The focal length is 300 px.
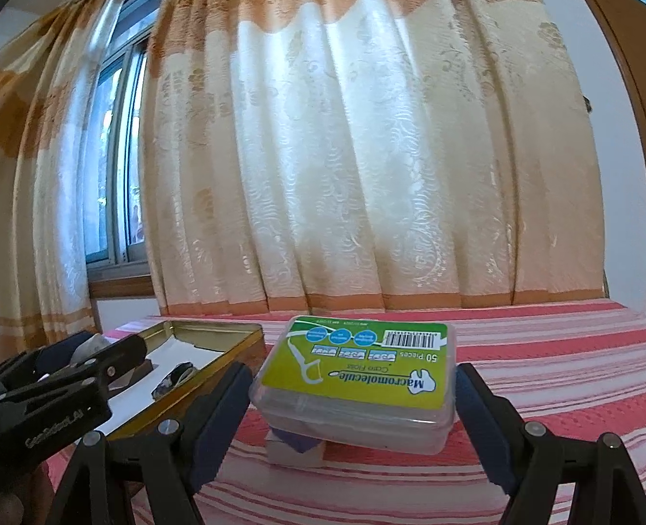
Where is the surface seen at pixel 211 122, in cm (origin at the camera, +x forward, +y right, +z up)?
(57.8, -25.2, 31.2)

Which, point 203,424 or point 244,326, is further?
point 244,326

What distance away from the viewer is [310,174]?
22.60 inches

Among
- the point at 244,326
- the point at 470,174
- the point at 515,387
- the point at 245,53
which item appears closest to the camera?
the point at 515,387

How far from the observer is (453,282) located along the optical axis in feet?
1.73

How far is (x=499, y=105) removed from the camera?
1.453 feet

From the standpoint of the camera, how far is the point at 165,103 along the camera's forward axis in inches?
23.58

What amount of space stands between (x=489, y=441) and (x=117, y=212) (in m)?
1.16

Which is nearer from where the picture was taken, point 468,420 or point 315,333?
point 468,420

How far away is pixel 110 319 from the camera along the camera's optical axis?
856 mm

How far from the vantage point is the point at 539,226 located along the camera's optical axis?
455 mm

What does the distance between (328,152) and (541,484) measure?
56.0cm

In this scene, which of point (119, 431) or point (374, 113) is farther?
point (374, 113)

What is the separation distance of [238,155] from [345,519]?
2.068ft

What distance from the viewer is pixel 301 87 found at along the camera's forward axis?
21.52 inches

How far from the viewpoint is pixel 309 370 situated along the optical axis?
108mm

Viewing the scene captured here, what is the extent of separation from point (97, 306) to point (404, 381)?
1171 mm

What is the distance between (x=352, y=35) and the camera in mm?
495

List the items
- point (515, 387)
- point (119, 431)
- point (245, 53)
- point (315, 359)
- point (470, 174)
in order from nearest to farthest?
point (315, 359), point (119, 431), point (515, 387), point (470, 174), point (245, 53)

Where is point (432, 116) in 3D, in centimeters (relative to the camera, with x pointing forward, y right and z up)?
(50.0, 20.3, 28.6)

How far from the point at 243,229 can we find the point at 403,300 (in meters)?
0.36

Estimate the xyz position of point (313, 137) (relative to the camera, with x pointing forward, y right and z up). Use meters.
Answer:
(0.554, -0.022, 0.248)

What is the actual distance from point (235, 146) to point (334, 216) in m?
0.27
